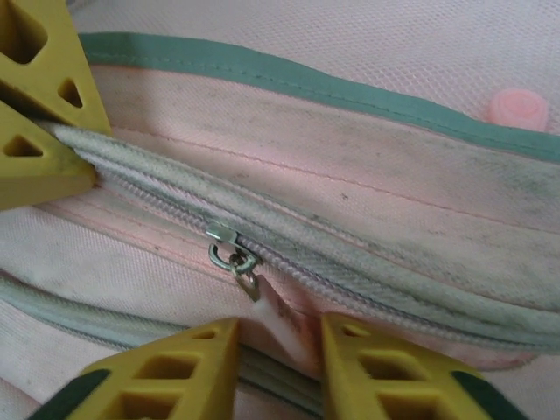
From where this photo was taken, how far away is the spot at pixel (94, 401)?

5.5 centimetres, roughly.

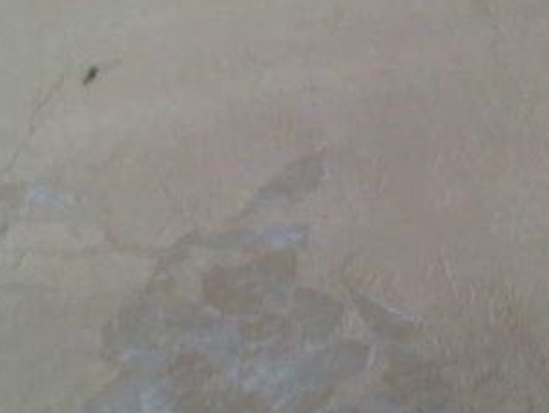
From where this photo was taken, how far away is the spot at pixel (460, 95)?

25.7 centimetres, roughly.

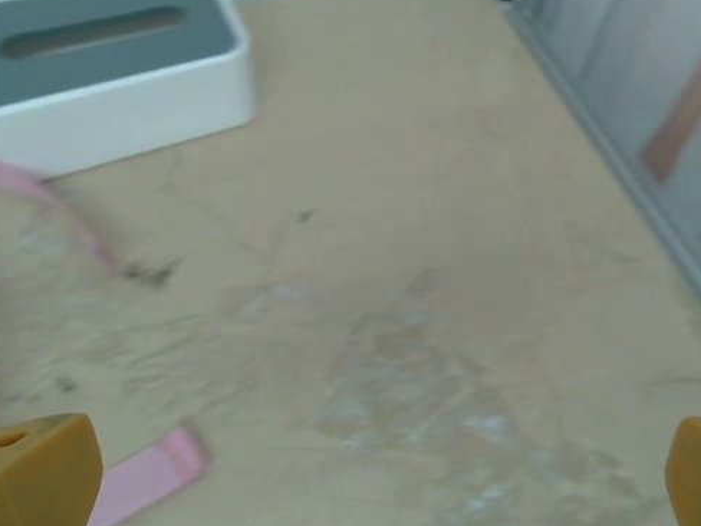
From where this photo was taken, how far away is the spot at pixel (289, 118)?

41.6 centimetres, roughly.

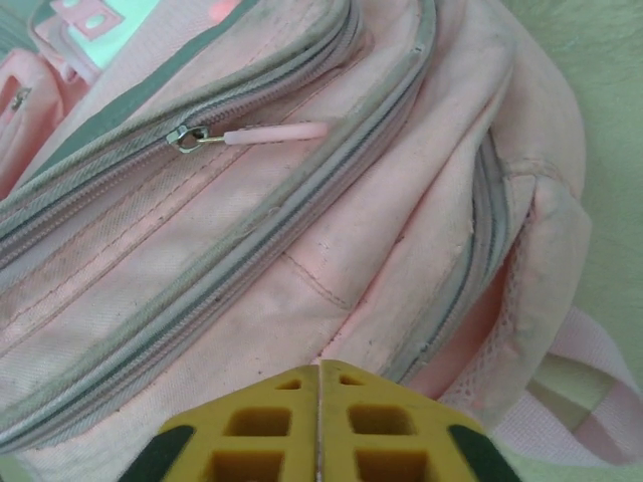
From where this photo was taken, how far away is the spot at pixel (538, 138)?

15.7 centimetres, roughly.

